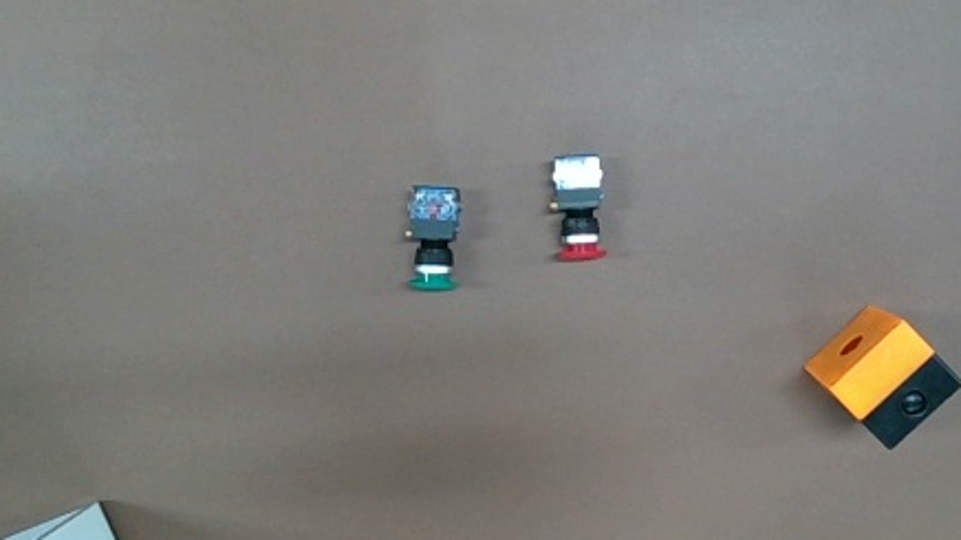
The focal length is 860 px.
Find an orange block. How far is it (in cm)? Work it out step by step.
Pixel: (873, 355)
Endpoints: (834, 393), (906, 325)
Span in the image = √((906 - 834)² + (393 - 325)²) = 99 px
Real span ≈ 6.9 cm
Distance from the camera = focal length · real span / span in the image = 860 · 6.9 / 99 = 59.9 cm
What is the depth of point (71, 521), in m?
0.659
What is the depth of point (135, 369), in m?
0.691
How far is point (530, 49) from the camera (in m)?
0.653
